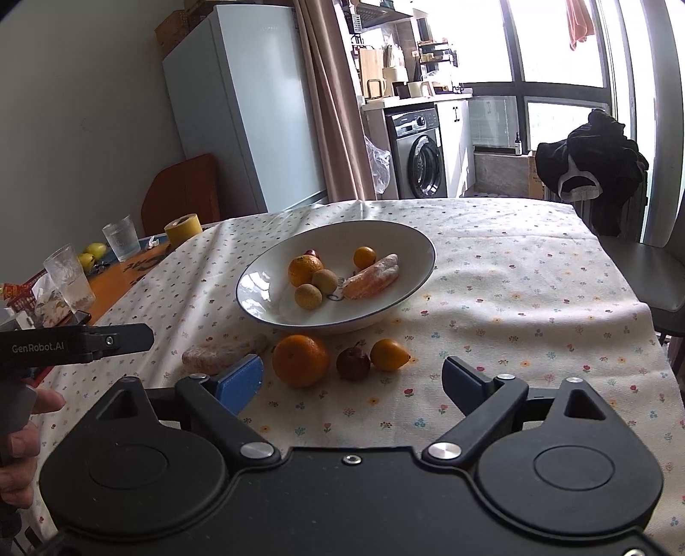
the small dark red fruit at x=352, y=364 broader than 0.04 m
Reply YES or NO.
NO
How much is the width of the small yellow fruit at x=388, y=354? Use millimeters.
approximately 27 mm
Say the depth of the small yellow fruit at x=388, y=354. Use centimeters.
approximately 23.0 cm
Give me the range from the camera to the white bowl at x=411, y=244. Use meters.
approximately 0.343 m
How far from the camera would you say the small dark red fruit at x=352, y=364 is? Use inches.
approximately 9.0 in
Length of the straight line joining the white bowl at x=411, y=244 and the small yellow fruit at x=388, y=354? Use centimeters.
approximately 15.2 cm
